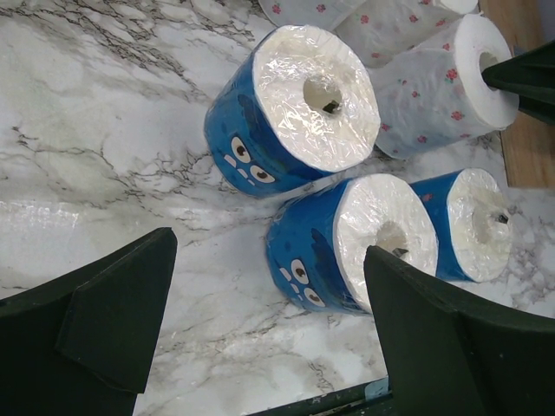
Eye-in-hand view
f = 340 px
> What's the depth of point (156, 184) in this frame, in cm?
~27.2 centimetres.
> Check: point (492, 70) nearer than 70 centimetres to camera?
Yes.
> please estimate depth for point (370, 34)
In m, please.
~0.379 metres.
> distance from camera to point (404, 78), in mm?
~335 millimetres.
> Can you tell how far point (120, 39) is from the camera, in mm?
~273 millimetres.
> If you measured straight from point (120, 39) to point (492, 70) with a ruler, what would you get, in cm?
~33.8 centimetres.
